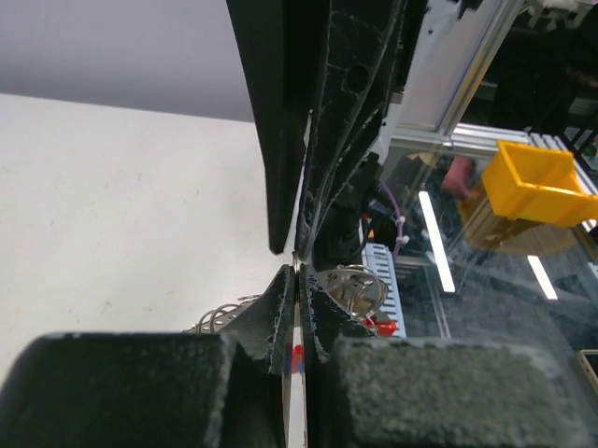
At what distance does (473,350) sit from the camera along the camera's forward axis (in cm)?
3.3

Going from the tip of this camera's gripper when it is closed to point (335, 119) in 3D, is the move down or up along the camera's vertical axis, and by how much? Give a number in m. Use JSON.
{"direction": "up", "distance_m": 0.056}

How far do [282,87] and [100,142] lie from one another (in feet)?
1.920

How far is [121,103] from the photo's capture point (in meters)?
0.726

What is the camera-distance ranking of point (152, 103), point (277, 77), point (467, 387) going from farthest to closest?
point (152, 103)
point (277, 77)
point (467, 387)

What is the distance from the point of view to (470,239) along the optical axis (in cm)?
58.3

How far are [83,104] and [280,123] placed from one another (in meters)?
0.686

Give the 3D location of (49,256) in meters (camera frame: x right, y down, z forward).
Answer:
(-0.316, 0.036, 0.458)

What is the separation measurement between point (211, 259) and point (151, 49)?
0.419 metres

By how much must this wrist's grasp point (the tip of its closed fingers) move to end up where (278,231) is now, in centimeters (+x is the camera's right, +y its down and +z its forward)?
(-0.9, -1.6, 1.3)

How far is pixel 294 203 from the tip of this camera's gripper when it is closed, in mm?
35

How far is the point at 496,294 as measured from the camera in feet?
1.700

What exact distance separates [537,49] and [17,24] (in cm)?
191.8

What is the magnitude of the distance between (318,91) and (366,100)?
32 millimetres

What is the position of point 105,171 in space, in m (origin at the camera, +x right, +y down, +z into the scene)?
(-0.302, -0.088, 0.565)

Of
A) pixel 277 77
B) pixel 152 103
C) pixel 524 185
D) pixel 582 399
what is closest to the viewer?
pixel 277 77

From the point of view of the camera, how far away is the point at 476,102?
2129 mm

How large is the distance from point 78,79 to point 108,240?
400 millimetres

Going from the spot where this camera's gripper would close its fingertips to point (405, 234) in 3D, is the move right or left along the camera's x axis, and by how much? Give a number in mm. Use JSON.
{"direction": "right", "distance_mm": 166}

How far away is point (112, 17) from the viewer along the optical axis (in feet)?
1.986

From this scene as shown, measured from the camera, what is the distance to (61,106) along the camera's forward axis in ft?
2.146

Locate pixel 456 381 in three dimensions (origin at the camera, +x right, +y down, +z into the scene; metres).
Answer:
(0.014, 0.013, 0.031)

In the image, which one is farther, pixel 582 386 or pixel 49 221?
pixel 49 221

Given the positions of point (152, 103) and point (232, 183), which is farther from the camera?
point (152, 103)

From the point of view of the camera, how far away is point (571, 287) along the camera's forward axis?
0.547m

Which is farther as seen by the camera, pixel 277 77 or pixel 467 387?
pixel 277 77

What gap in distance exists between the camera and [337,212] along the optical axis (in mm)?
480
